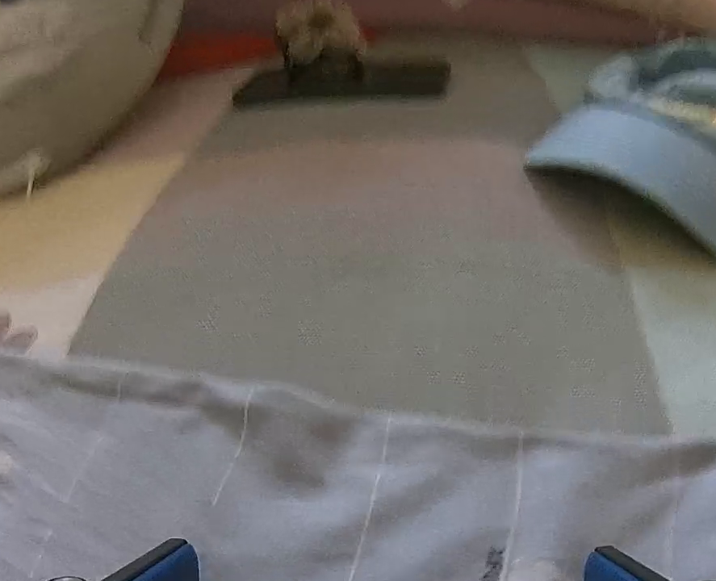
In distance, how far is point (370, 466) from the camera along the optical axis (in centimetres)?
18.2

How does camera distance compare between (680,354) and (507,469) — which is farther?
(680,354)

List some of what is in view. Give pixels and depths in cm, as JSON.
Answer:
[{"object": "blue cap", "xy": [697, 130], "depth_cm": 29.1}, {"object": "grey garment", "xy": [334, 525], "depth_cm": 16.6}]

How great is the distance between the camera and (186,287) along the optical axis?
0.870ft

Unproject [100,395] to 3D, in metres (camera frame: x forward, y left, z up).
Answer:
(0.217, 0.101, -0.037)

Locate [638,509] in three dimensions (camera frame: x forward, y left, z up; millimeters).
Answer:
(159, -85, -64)

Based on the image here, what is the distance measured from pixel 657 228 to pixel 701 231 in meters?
0.029

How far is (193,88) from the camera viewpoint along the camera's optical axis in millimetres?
494

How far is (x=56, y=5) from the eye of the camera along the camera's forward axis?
388mm

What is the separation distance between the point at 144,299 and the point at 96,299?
2.7cm

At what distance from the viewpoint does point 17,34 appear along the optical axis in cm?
38.4

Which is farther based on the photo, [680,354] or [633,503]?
[680,354]

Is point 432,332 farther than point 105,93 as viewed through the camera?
No

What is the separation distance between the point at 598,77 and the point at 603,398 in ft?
0.861

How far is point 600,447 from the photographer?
179 millimetres

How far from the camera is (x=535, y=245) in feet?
0.892

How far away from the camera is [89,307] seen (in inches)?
10.36
